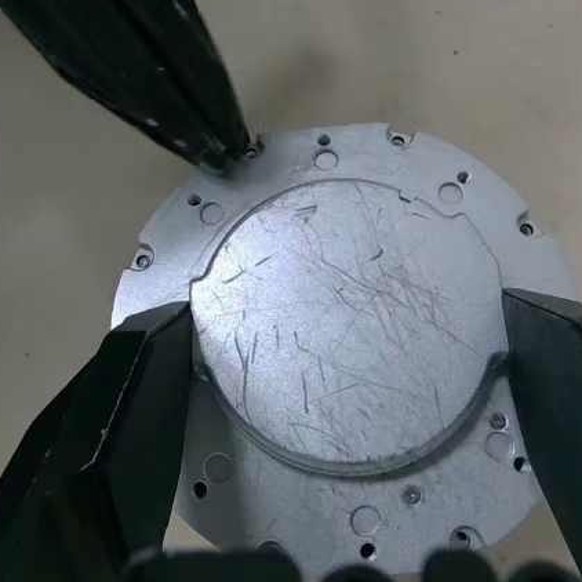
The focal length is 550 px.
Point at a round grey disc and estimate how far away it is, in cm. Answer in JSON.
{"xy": [341, 268], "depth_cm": 10.0}
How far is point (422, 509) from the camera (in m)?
0.088
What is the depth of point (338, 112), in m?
0.153
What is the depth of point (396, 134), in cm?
11.1
